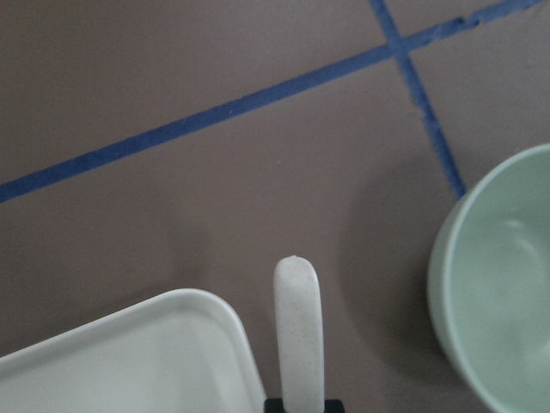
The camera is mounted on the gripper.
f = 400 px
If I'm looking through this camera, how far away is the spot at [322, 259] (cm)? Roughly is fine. 23 centimeters.
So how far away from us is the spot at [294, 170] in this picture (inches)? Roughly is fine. The depth is 9 inches.
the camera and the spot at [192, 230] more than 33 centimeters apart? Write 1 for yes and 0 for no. 0
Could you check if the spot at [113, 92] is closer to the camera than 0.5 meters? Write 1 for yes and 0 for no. 1
